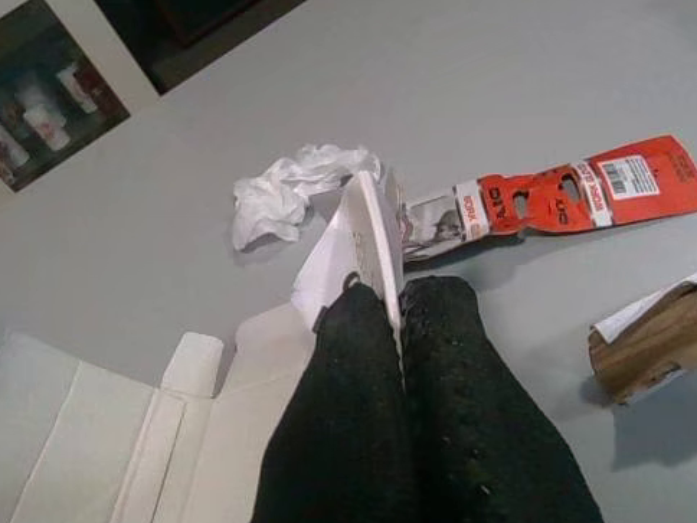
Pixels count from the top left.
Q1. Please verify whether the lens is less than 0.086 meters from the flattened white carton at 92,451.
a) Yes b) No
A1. b

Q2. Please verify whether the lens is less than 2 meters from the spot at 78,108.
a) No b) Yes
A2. b

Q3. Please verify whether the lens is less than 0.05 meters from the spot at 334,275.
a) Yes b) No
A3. b

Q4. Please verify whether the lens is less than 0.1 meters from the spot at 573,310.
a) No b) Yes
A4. a

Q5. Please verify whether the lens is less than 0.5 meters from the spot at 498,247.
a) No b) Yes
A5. b

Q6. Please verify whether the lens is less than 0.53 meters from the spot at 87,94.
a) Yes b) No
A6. b

